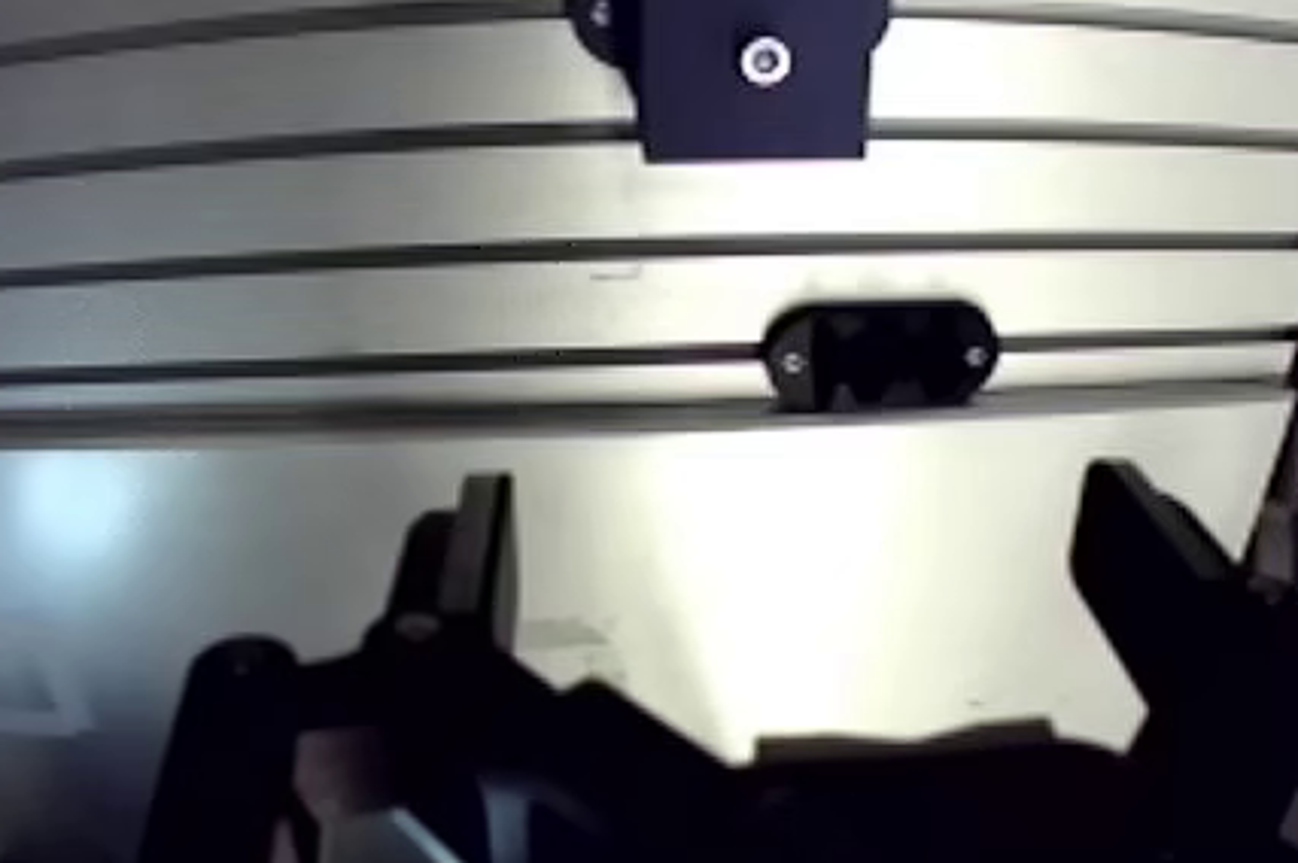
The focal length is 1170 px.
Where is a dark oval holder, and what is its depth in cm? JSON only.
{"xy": [880, 350], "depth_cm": 48.0}
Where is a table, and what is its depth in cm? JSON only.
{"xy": [74, 174], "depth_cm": 44.2}
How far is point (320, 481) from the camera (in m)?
0.507
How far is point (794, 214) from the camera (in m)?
0.462
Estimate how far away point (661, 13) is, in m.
0.350
